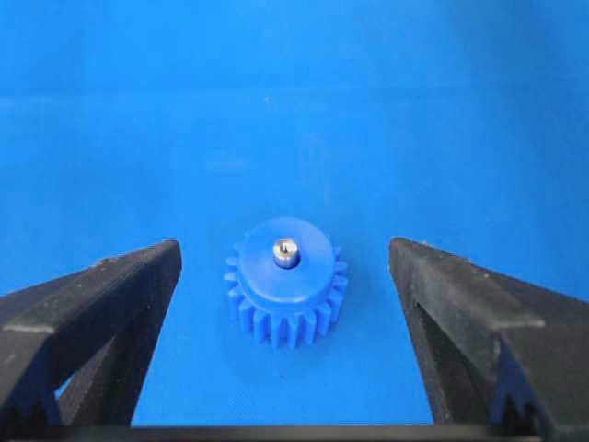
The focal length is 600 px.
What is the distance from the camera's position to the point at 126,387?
0.128 metres

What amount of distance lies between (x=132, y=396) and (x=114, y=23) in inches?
15.21

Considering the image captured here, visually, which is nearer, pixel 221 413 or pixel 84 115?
pixel 221 413

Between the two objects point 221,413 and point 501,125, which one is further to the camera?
point 501,125

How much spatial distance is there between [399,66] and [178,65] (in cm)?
16.1

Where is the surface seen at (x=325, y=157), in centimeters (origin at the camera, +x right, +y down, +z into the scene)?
(2.2, -4.7, 38.9)

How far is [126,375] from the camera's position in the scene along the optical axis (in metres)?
0.128

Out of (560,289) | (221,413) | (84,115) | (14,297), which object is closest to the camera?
(14,297)

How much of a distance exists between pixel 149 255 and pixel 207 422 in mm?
185

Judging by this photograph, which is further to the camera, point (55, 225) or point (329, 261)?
point (55, 225)

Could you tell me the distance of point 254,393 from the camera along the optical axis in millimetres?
305

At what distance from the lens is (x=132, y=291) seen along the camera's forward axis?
4.76 inches

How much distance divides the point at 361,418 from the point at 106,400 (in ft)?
0.671

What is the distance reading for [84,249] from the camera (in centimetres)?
34.6

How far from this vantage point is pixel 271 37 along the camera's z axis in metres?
0.450

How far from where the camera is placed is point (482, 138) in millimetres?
403

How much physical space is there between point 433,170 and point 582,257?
10.3cm

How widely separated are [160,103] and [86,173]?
73 millimetres

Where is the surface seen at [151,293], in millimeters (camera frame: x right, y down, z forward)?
(-32, 14, 136)

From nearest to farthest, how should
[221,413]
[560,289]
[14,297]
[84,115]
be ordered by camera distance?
[14,297], [221,413], [560,289], [84,115]

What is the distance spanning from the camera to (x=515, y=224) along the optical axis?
367 millimetres

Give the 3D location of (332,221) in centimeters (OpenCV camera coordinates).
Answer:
(2.5, -0.5, 36.2)

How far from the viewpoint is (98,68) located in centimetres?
42.6
